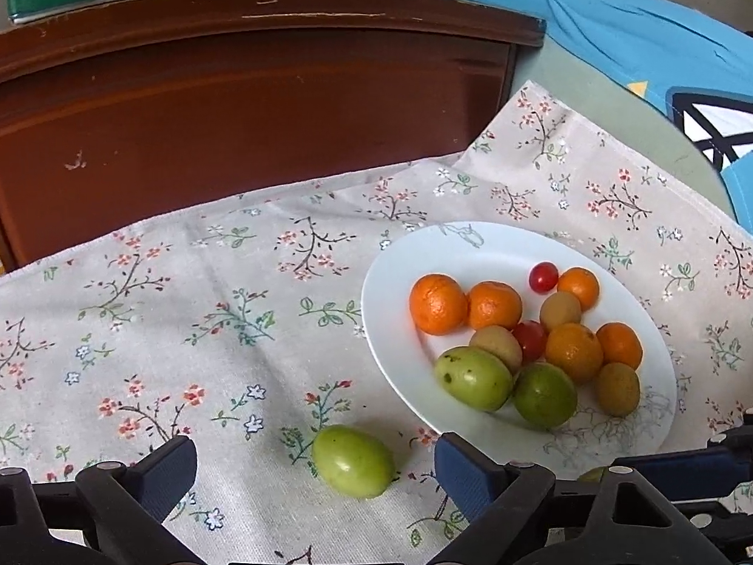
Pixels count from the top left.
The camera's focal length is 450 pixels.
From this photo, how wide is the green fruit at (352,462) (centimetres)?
Just about 3.6 centimeters.

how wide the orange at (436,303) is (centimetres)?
It measures about 3.2 centimeters.

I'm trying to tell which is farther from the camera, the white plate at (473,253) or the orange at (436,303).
The white plate is the more distant one.

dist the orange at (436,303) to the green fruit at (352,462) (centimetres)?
I get 9.9 centimeters.

